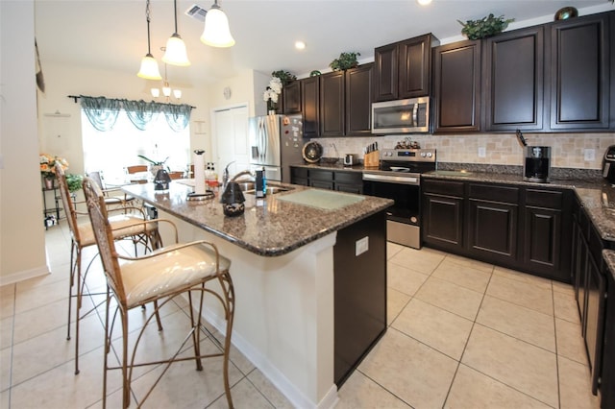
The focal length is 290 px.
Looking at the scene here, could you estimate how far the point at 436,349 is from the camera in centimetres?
182

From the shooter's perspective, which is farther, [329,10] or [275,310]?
[329,10]

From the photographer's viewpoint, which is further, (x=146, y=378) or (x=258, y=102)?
(x=258, y=102)

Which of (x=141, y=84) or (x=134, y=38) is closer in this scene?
(x=134, y=38)

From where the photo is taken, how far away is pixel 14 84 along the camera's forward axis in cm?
267

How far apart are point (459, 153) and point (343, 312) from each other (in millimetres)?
2941

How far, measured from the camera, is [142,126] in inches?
224

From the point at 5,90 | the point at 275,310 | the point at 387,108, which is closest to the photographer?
the point at 275,310

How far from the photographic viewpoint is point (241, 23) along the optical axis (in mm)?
3322

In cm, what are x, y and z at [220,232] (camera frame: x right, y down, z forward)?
(-36, 12, 122)

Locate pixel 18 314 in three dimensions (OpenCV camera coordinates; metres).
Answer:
(-2.21, 0.84, 2.25)

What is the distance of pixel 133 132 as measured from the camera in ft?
18.7

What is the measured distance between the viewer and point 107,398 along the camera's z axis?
58.4 inches

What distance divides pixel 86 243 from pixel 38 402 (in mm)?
833

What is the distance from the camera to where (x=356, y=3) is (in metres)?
2.88

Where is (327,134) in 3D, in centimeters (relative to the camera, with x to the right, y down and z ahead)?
(31, -110, 462)

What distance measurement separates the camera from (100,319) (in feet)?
7.11

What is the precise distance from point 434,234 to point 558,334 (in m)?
1.51

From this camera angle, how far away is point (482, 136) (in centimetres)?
341

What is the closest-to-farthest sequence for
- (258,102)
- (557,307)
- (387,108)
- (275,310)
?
(275,310) → (557,307) → (387,108) → (258,102)

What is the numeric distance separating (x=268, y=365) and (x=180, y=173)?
3619 millimetres

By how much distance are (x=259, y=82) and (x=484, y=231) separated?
4362 millimetres

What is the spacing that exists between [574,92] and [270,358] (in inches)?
128
